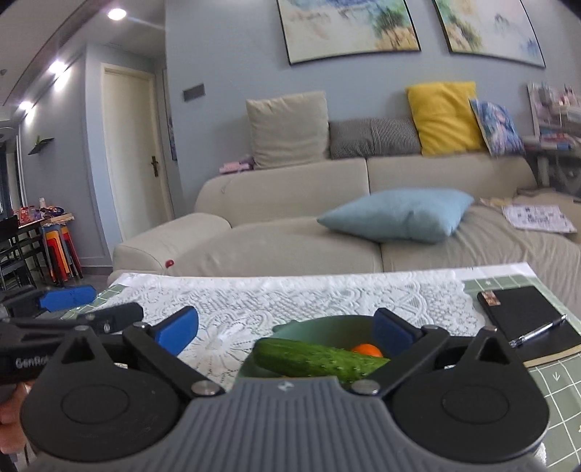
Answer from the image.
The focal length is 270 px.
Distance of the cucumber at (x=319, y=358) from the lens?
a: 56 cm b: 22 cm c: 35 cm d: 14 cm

b

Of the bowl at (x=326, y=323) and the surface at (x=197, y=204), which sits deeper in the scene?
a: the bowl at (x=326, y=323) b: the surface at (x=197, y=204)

b

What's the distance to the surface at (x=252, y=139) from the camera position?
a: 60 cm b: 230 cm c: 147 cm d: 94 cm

c

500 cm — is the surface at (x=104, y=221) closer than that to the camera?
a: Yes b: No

a

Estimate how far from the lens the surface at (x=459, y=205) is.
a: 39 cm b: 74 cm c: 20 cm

b

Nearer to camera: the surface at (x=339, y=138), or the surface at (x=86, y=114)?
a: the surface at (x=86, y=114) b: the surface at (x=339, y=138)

b

